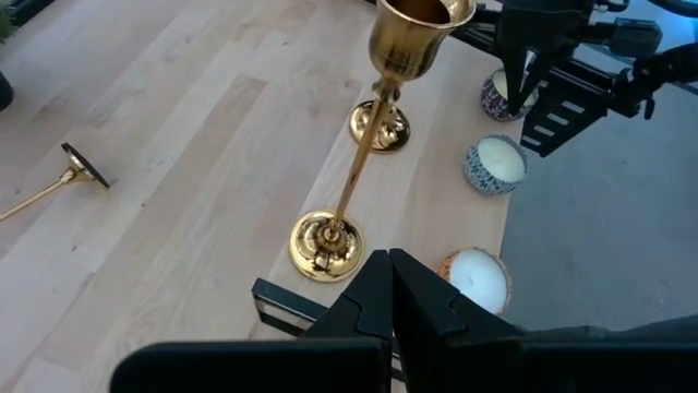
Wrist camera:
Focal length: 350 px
Q1. please estimate depth for pixel column 591, row 265
Measure in cm.
A1. 153.2 cm

Q2. Pixel column 501, row 47 is how far from the camera in cm?
A2. 33.4 cm

Q3. Pixel column 625, row 277 to pixel column 329, row 200, how far in cm?
A3. 174.9 cm

Q4. So how far away from us is pixel column 534, row 344 in this picture in cm?
A4. 3.5 cm

Q5. Need depth of pixel column 98, row 236 from the camera. Measure in cm.
A5. 41.9 cm

Q6. What is the depth value of pixel column 329, row 200 in cm?
A6. 33.7 cm

Q7. Pixel column 331, row 281 and pixel column 625, row 277: which is further from the camera?
A7. pixel column 625, row 277

Q8. Based on this photo, what's the distance between pixel column 501, row 47 and pixel column 591, row 265 in cm?
A8. 156.4 cm

